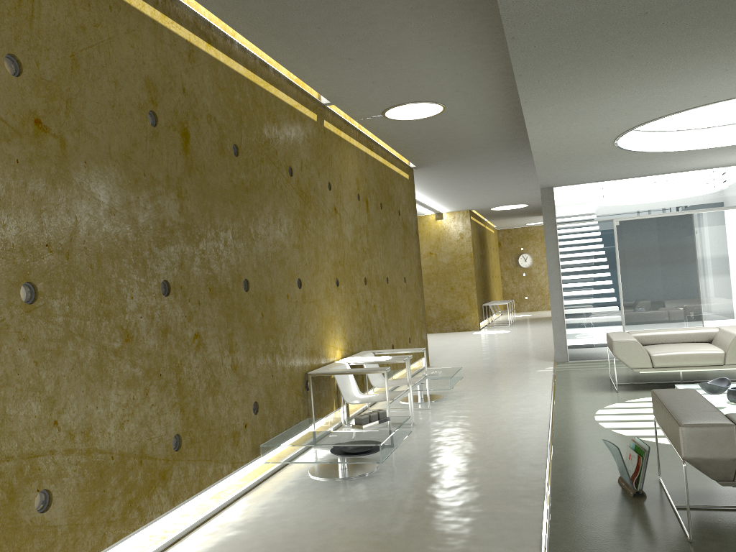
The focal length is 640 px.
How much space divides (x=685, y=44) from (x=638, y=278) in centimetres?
605

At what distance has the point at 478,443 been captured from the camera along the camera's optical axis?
5306 millimetres

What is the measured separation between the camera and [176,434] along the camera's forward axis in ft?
12.3

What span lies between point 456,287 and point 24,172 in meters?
15.2

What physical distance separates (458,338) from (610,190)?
654 cm

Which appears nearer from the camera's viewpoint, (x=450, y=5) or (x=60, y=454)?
(x=60, y=454)

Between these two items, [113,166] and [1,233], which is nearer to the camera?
[1,233]

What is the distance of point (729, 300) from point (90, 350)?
8.86 m

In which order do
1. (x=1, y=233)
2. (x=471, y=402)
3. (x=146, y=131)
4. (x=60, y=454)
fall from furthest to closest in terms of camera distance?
(x=471, y=402) → (x=146, y=131) → (x=60, y=454) → (x=1, y=233)

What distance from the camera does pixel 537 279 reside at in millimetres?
24502

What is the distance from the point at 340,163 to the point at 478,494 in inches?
161

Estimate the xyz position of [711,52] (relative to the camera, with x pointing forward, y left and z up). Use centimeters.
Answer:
(415, -224, 145)

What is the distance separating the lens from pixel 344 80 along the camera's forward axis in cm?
591

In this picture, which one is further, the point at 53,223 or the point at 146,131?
the point at 146,131

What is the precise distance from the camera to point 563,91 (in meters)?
4.75

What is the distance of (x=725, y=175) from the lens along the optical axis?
9152mm

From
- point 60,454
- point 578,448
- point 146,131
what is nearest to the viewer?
point 60,454

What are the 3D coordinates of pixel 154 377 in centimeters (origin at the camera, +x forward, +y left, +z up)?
(356, 119, -57)

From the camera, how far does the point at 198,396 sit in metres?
3.96

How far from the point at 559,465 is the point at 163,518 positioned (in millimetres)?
2666

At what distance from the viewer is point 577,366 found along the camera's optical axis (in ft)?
30.0

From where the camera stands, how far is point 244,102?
490 cm

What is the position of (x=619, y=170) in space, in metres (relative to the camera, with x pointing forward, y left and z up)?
(8.76, -3.45, 1.45)
